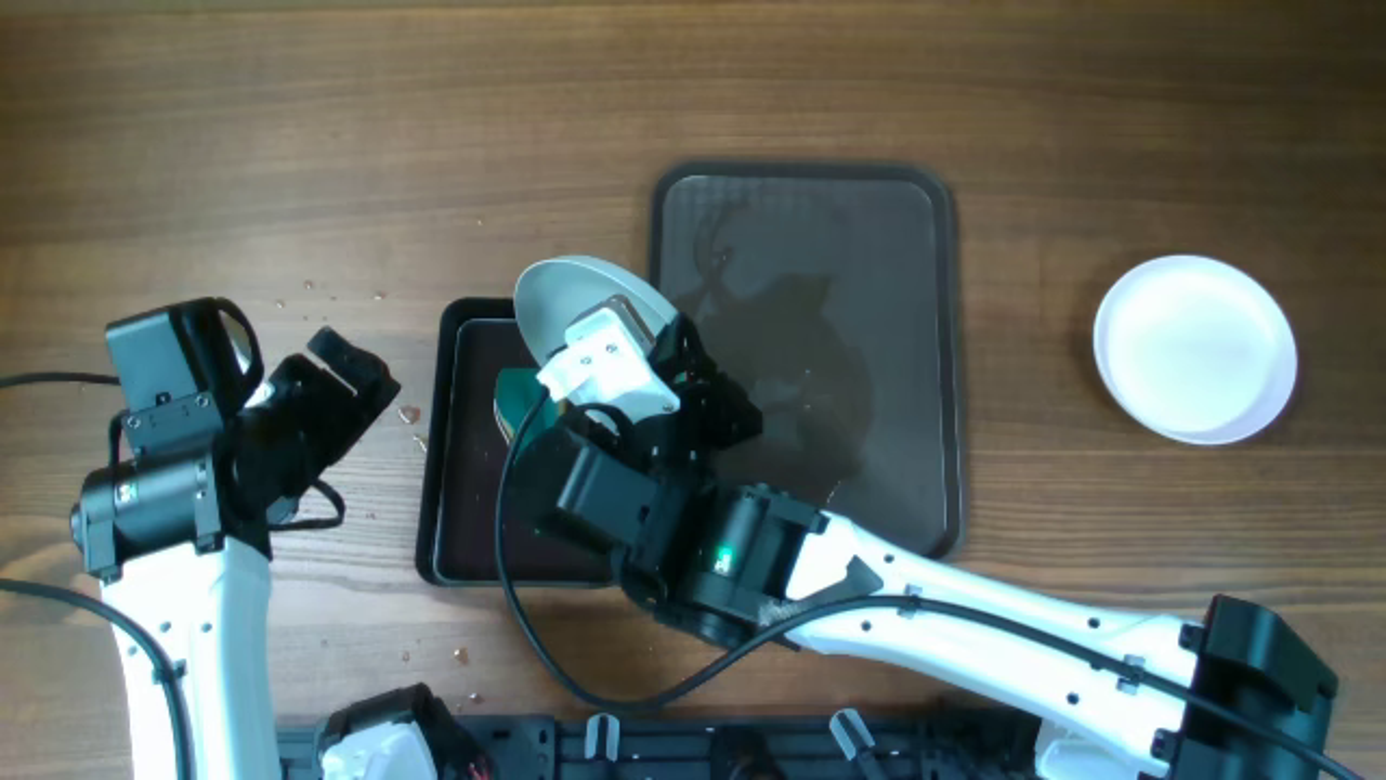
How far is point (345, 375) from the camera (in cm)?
67.0
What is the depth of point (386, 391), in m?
0.67
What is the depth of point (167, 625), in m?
0.45
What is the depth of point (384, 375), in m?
0.67
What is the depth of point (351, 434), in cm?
65.6
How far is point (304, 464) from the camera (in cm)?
62.2
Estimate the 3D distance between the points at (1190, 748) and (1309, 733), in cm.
8.8
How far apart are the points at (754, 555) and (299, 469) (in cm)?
30.3
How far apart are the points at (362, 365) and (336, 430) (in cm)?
4.7
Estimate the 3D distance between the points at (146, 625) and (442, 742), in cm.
30.2
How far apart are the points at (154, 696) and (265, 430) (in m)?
0.19
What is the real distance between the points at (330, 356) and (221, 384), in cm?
12.2
